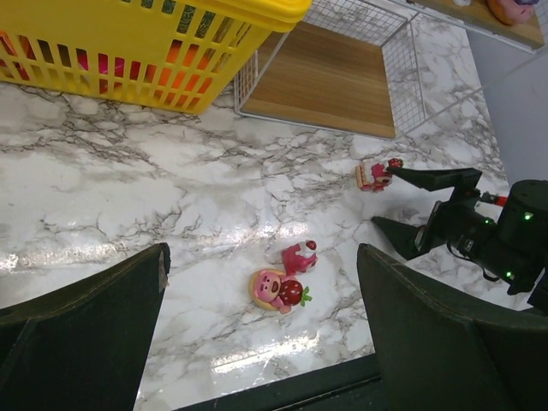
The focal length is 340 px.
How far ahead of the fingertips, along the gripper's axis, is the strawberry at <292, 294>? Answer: approx. 99 mm
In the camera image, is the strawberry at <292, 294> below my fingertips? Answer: yes
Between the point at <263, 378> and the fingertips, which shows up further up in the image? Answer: the fingertips
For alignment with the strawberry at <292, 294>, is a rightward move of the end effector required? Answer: yes
